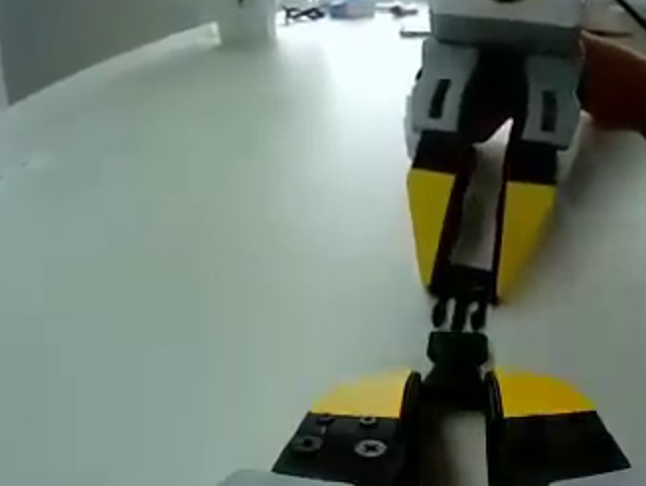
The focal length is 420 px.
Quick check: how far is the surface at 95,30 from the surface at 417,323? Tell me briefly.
My estimate is 2945 millimetres.
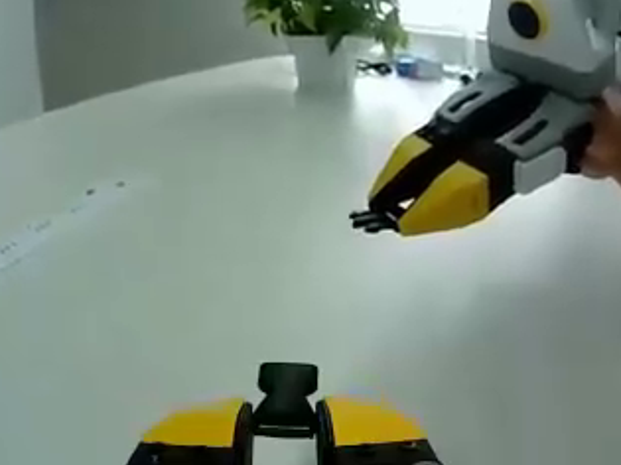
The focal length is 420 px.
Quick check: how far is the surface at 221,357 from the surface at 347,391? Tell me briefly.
My estimate is 67 millimetres.
